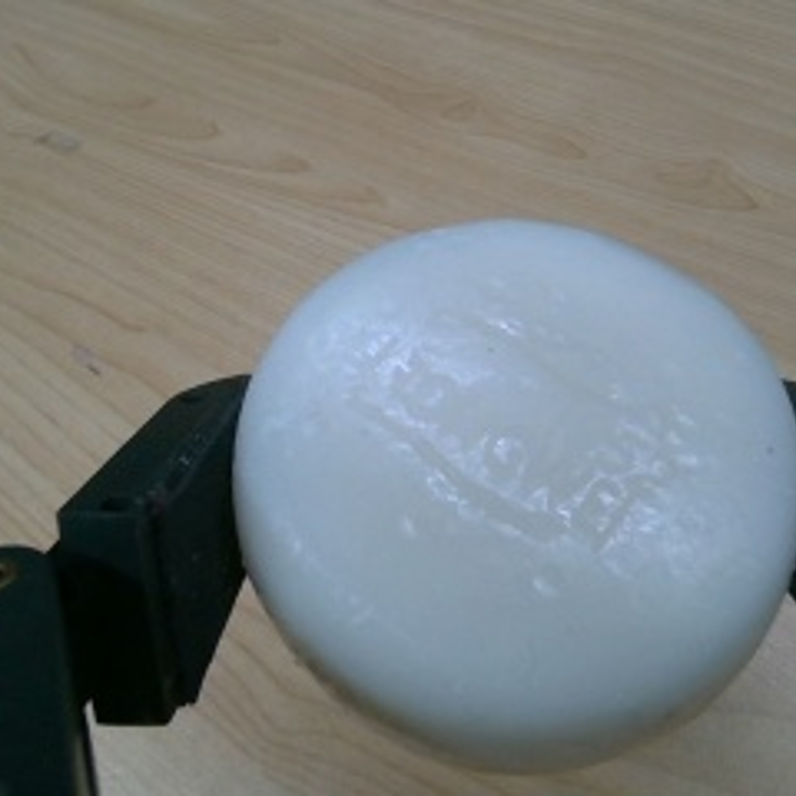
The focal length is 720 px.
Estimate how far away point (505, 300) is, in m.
0.083
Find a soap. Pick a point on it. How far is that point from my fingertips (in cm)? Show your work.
Where the fingertips would meet: pixel (500, 439), depth ≈ 11.2 cm
Soap: pixel (519, 462), depth ≈ 7.4 cm
Ahead = object depth − fingertip depth = 7.4 − 11.2 = -3.8 cm
Right of the fingertips ≈ -0.1 cm
Down from the fingertips ≈ 0.0 cm
Distance = √(ahead² + right² + down²) = √((-3.8)² + (-0.1)² + 0.0²) = 3.8 cm
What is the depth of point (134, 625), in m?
0.067
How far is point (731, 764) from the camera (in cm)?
17.4
